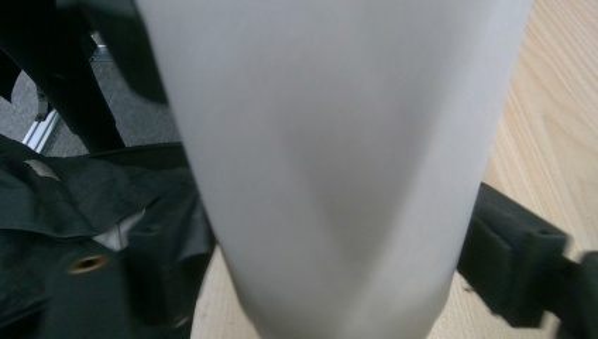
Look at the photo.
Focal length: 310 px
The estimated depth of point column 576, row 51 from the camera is 26.7 centimeters.
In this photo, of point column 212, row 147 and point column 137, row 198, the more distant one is point column 137, row 198.
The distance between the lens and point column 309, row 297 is 6.5 centimeters.
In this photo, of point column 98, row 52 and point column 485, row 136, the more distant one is point column 98, row 52.
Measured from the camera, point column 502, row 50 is 5.4 centimeters away.
